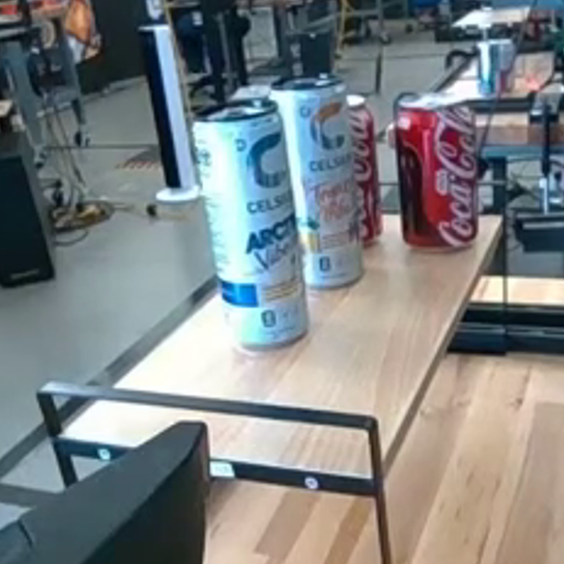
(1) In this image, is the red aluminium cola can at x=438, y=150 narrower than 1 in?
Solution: No.
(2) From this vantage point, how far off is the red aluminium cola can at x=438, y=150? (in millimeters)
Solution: 622 mm.
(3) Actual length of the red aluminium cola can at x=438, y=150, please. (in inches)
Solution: 4.9 in.
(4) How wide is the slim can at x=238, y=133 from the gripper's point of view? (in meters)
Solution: 0.053 m.
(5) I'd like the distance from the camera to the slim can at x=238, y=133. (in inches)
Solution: 18.7 in.
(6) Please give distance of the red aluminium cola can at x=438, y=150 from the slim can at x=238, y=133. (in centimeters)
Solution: 20.2 cm.
